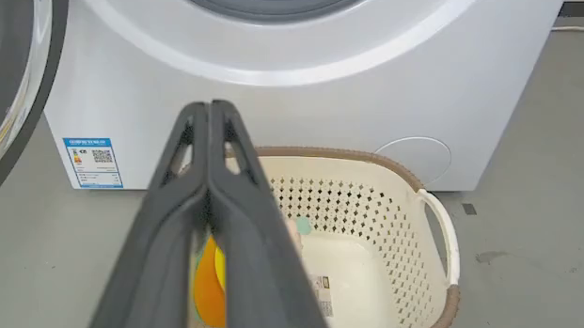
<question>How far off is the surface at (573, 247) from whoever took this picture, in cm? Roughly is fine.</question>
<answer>Its depth is about 72 centimetres.</answer>
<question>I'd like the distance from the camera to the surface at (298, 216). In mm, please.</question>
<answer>That's 674 millimetres.</answer>
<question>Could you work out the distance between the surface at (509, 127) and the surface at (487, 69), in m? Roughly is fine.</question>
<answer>Close to 0.36 metres.</answer>
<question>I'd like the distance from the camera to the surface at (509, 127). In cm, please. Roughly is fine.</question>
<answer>Roughly 88 centimetres from the viewpoint.</answer>
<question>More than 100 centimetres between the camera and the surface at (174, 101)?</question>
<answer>No.</answer>
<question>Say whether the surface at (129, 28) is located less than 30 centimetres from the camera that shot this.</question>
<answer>No.</answer>
